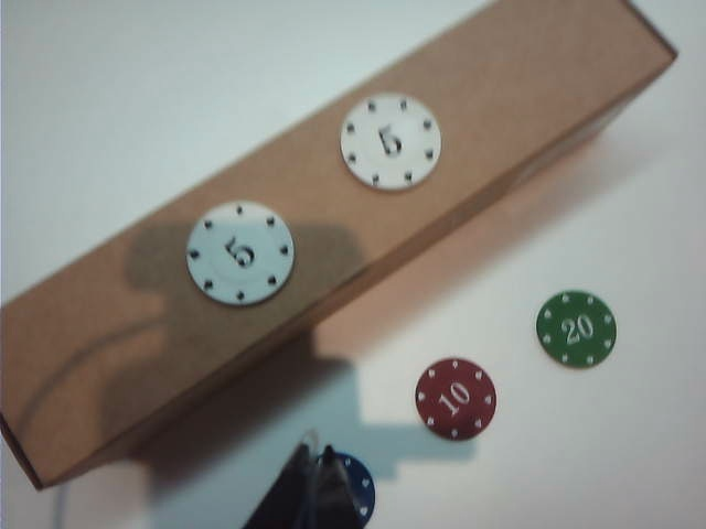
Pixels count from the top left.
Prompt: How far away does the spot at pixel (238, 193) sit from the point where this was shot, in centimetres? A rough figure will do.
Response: 19 centimetres or so.

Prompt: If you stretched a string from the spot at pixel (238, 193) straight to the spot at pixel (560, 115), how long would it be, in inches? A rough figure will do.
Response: About 5 inches, straight-line.

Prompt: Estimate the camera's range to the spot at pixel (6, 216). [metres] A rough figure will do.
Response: About 0.25 metres.

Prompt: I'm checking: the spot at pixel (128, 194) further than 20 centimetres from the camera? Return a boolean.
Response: true

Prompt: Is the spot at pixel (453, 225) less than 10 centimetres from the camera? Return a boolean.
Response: false

